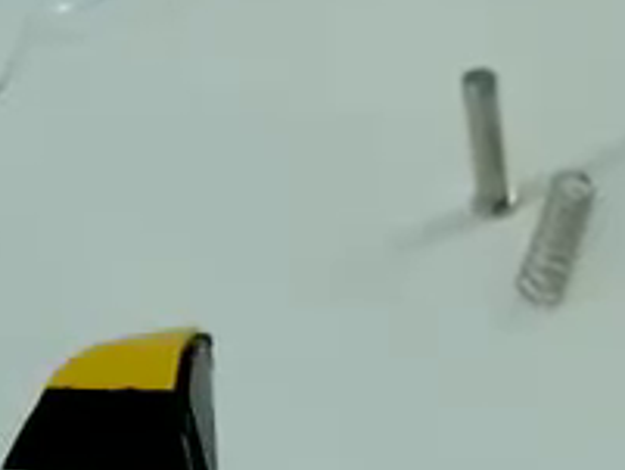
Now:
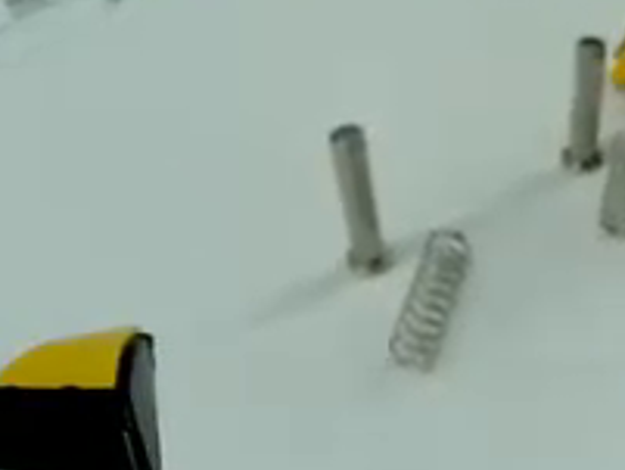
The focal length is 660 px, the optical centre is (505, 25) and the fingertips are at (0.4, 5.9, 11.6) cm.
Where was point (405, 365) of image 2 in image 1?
[533, 303]
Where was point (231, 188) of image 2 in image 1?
[353, 137]
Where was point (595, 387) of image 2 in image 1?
out of view
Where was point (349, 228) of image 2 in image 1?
[475, 171]
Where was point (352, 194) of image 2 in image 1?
[481, 137]
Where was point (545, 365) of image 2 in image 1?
out of view
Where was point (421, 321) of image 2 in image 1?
[548, 260]
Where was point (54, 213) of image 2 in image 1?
[171, 171]
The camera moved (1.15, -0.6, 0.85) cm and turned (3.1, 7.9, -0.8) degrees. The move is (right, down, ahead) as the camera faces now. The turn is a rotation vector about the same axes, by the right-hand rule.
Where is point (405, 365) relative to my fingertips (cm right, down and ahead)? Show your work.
In image 1: (533, 303)
Lens distortion: too large to triangulate
Depth ~ 18.6 cm
Right of the camera ~ -3.1 cm
Down from the camera ~ 10.7 cm
Offset = (right, down, depth) - fingertips = (-3.1, 10.7, 18.6) - (0.4, 5.9, 11.6) = (-3.5, 4.8, 7.0) cm
Is that point where the fingertips would close? no
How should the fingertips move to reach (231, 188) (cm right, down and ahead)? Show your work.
In image 1: (353, 137)
Lens distortion: too large to triangulate
Depth ~ 25.7 cm
Right of the camera ~ -11.6 cm
Down from the camera ~ 6.9 cm
Offset = (right, down, depth) - fingertips = (-11.6, 6.9, 25.7) - (0.4, 5.9, 11.6) = (-12.0, 1.0, 14.1) cm
Is that point where the fingertips would close? no
